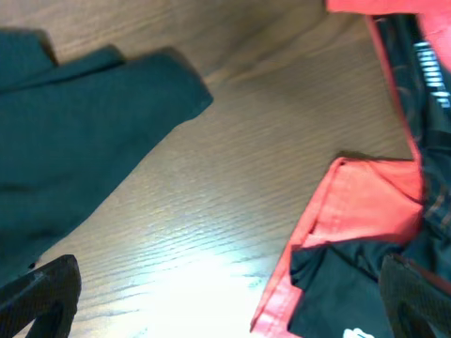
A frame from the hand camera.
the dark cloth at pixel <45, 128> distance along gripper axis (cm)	20
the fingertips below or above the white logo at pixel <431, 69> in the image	below
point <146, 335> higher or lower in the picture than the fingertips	lower
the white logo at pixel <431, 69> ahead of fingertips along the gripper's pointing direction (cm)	19
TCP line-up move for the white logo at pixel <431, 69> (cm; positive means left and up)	-17, 4
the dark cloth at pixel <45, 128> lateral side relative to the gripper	left
